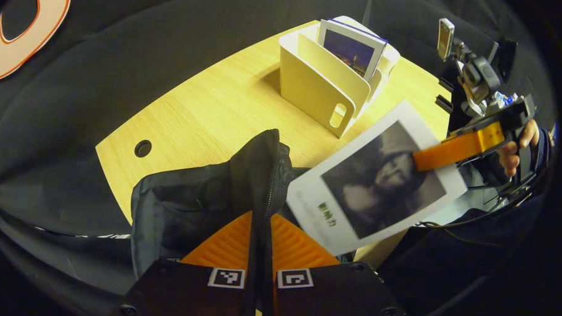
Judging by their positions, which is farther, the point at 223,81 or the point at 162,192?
the point at 223,81

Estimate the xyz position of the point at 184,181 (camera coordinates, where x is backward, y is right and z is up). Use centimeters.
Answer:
(-35.1, -18.4, -5.6)

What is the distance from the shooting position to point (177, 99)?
0.51 meters

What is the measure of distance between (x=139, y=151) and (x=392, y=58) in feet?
2.56

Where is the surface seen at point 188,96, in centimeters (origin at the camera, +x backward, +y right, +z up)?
(-51.5, -27.3, 20.6)

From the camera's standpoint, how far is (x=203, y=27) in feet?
1.29

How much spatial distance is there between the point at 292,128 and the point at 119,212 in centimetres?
79.9

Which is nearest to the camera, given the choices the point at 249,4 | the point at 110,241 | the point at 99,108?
the point at 99,108

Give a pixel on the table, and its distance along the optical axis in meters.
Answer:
[206, 114], 0.489 meters

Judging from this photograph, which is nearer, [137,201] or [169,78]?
[137,201]

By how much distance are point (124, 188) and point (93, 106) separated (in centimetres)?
26.1

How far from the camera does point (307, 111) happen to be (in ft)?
1.66

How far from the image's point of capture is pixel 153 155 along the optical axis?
42.4 centimetres

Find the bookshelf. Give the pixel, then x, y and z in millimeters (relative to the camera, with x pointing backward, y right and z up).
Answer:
[322, 80], at (-375, 89, 177)

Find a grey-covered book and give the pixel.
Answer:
[374, 183]

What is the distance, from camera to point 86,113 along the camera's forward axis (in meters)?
0.32

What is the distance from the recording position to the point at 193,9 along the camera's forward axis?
1.035ft

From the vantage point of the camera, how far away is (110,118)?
40.0 centimetres

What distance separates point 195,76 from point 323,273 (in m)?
0.67

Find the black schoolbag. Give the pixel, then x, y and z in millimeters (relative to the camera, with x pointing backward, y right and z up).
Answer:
[206, 195], at (-344, -134, -82)

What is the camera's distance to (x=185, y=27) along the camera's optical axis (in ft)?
1.16
